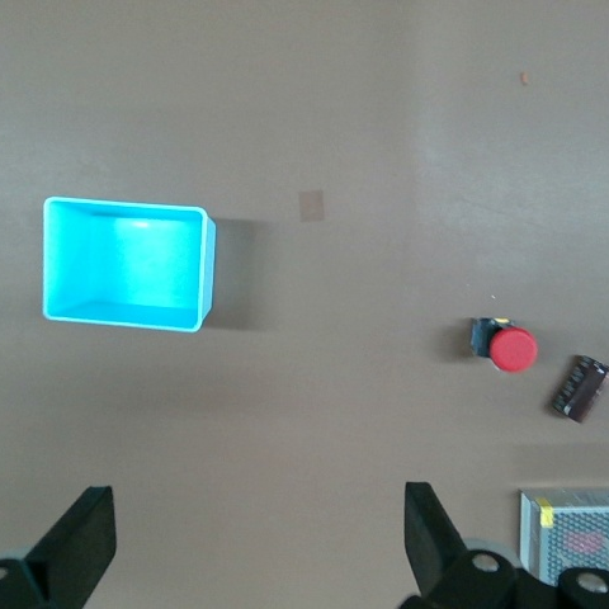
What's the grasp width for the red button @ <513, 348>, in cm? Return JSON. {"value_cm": 3.9}
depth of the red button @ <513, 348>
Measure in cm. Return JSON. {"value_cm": 41.1}
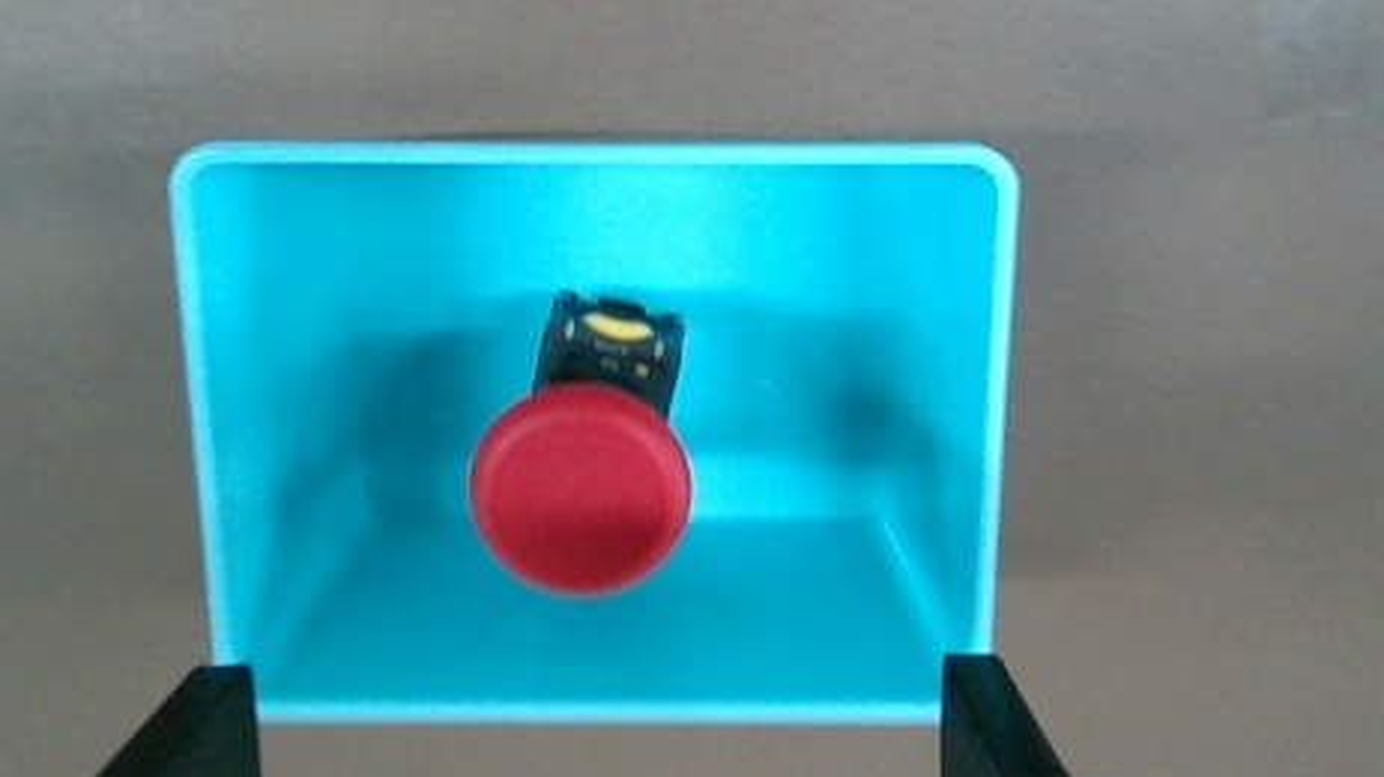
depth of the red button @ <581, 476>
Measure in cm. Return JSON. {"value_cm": 19.6}
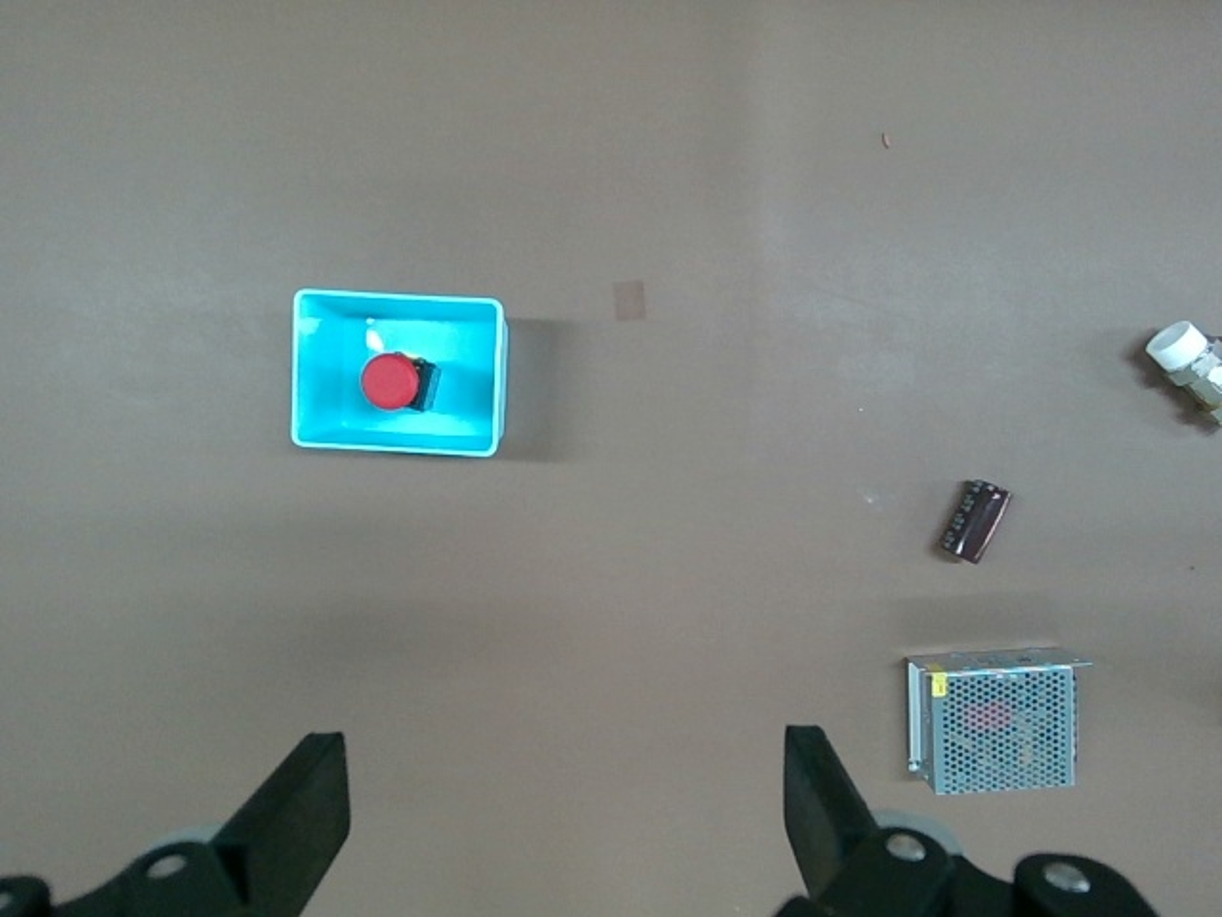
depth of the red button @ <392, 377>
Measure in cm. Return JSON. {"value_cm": 49.9}
